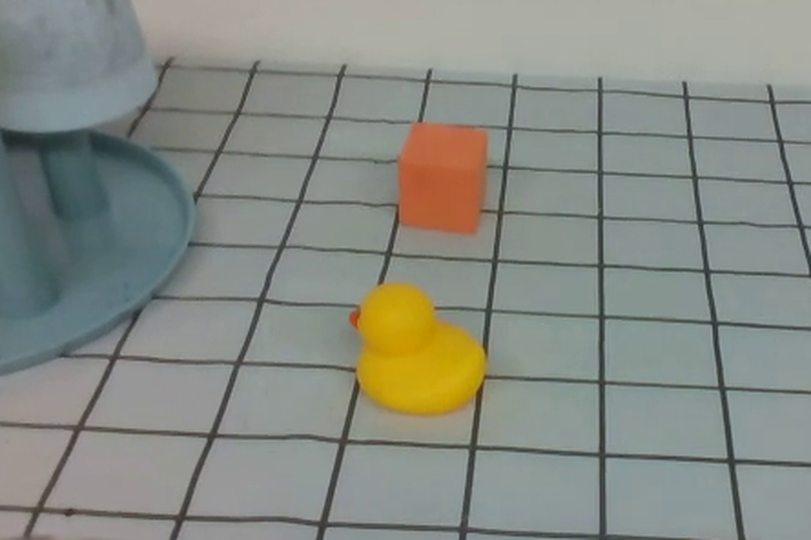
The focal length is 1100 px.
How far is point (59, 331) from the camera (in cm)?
42.3
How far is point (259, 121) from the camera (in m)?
0.55
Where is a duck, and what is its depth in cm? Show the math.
Pixel: (420, 367)
Endpoints: (356, 309), (462, 406)
Size in pixels = √((462 - 356)² + (406 - 309)²) = 144 px
Real size ≈ 5.2 cm
Depth = focal length × real size / size in pixels = 1100 × 5.2 / 144 = 39.7 cm
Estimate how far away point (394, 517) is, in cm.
36.6
